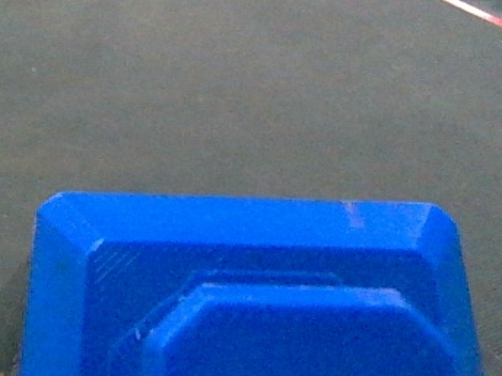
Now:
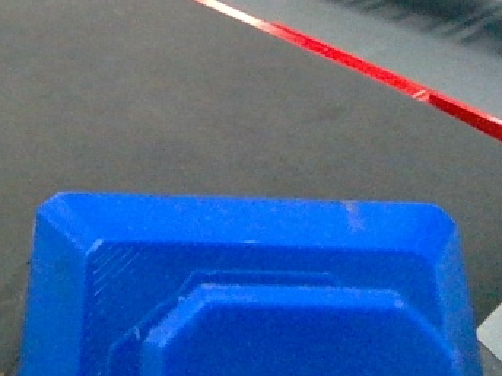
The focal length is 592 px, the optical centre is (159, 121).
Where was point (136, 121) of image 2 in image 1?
[417, 105]
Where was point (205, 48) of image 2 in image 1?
[476, 51]
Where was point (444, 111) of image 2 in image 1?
out of view
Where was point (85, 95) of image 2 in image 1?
[363, 76]
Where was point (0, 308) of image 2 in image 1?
on the gripper
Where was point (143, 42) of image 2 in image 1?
[412, 38]
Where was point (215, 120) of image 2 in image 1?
[496, 115]
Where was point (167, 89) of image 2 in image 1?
[442, 82]
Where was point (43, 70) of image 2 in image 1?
[320, 50]
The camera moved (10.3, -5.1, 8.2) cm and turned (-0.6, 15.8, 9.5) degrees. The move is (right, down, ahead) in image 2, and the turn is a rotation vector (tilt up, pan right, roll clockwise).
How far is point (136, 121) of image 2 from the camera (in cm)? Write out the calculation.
In image 1: (417, 105)
Lens distortion: small
Without the rotation = (417, 105) rotated by (0.6, -15.8, -9.5) degrees = (234, 74)
Parallax in x = 234 - 136 = 98 px
Pixels from centre = 234 - 159 = 75 px
Depth = (focal length × move right - pixels from centre × move ahead) / parallax = (592 × 10.3 - 75 × 8.2) / 98 = (6097.6 - 615) / 98 = 5482.6 / 98 = 55.9 cm
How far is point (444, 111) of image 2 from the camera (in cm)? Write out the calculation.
In image 1: out of view, so can't triangulate
Depth ≈ 58.7 cm
